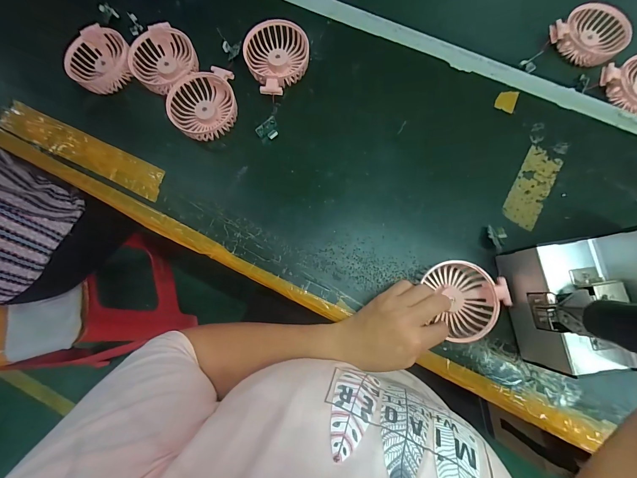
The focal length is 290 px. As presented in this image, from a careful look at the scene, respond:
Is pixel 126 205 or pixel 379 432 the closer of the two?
pixel 379 432

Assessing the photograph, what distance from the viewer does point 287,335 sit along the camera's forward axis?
339 mm

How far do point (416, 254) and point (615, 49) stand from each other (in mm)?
438

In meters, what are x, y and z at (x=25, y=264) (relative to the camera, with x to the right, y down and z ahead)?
(-0.473, 0.041, 0.471)

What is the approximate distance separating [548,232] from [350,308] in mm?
269

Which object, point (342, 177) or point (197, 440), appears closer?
point (197, 440)

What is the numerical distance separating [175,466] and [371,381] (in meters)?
0.176

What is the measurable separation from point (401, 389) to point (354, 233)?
0.610 feet

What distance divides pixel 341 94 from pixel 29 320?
76.2 centimetres

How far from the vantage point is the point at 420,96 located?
412mm

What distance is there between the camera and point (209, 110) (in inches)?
16.00

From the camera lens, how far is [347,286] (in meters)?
0.368

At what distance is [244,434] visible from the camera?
211 millimetres

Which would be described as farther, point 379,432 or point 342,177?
point 342,177

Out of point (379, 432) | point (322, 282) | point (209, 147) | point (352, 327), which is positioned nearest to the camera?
point (379, 432)

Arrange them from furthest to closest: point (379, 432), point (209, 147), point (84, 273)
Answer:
1. point (84, 273)
2. point (209, 147)
3. point (379, 432)

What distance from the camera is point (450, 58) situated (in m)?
0.424

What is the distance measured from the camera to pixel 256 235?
38.3 cm

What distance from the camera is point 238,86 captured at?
0.406 m

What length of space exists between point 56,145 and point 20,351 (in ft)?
1.627

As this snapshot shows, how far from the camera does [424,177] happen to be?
389 millimetres

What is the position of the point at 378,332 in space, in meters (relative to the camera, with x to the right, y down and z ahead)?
(0.062, 0.098, 0.304)

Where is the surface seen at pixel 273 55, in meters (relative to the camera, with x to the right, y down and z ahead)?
(-0.063, -0.260, 0.413)
